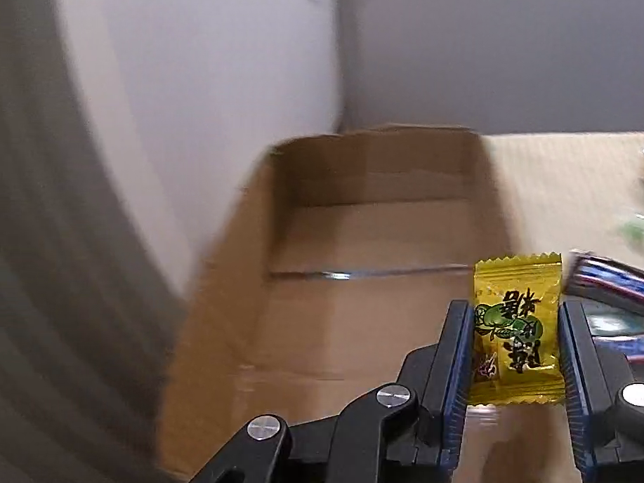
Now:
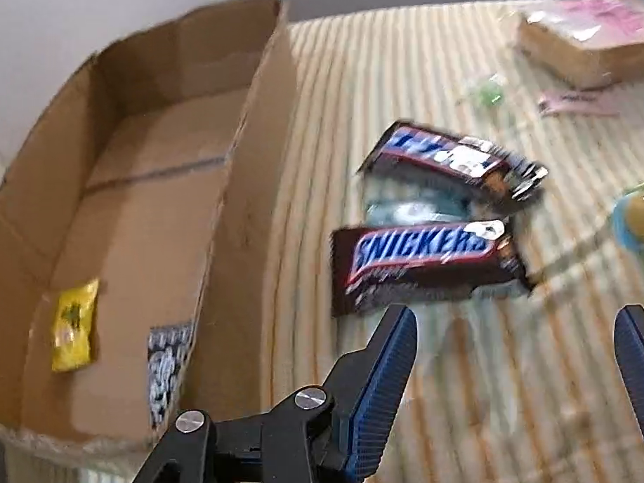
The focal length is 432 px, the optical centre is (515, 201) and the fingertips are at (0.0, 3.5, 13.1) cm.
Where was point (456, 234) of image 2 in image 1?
out of view
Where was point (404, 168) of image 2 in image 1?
[598, 292]
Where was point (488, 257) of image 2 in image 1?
out of view
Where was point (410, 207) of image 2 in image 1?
[604, 320]
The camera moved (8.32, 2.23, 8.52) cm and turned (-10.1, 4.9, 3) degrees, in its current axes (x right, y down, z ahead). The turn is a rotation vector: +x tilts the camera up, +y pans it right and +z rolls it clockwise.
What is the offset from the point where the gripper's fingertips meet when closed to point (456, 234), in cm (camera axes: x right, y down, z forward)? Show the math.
Same point in image 1: out of view, so can't triangulate
Estimated depth: about 16.1 cm
Right of the camera = (x - centre x) * depth / focal length = (456 - 515) * 16.1 / 432 = -2.2 cm
Down from the camera = (y - centre y) * depth / focal length = (234 - 201) * 16.1 / 432 = 1.2 cm
Offset = (right, down, depth) - fingertips = (-2.2, 1.2, 16.1) - (0.0, 3.5, 13.1) = (-2.2, -2.3, 3.0) cm
Would closing now pinch that exact spot? no
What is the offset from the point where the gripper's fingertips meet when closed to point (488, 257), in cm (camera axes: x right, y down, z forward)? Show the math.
Same point in image 1: out of view, so can't triangulate
Estimated depth: about 15.5 cm
Right of the camera = (x - centre x) * depth / focal length = (488 - 515) * 15.5 / 432 = -1.0 cm
Down from the camera = (y - centre y) * depth / focal length = (257 - 201) * 15.5 / 432 = 2.0 cm
Offset = (right, down, depth) - fingertips = (-1.0, 2.0, 15.5) - (0.0, 3.5, 13.1) = (-1.0, -1.5, 2.4) cm
Would closing now pinch that exact spot? no
